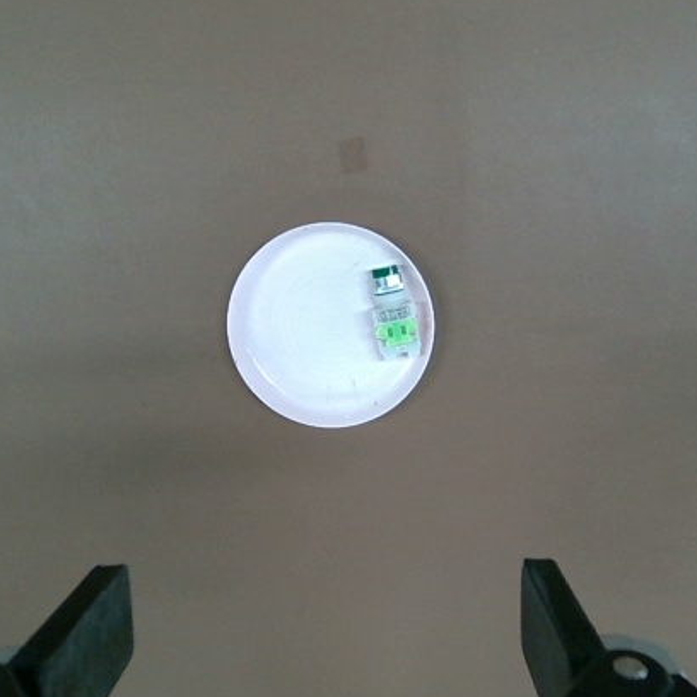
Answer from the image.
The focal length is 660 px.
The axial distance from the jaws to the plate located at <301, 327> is 443 millimetres.
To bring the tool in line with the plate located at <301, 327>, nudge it left.
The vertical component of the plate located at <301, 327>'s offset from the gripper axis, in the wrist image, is 21 millimetres up.
